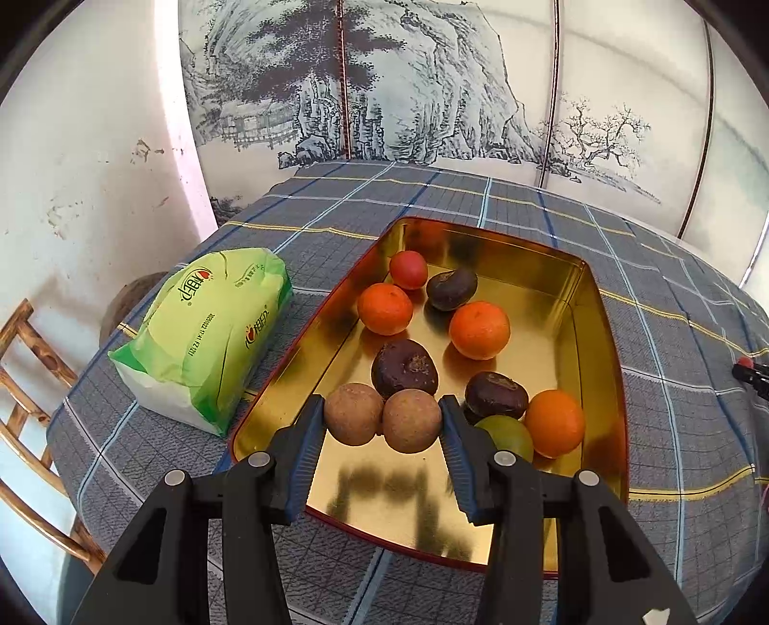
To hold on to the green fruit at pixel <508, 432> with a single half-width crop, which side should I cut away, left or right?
left
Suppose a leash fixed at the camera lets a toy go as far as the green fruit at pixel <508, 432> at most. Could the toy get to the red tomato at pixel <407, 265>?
no
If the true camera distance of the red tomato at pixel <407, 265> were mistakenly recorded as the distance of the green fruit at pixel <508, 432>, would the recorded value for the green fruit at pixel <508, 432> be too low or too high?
too high
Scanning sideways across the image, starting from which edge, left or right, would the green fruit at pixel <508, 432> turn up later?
left
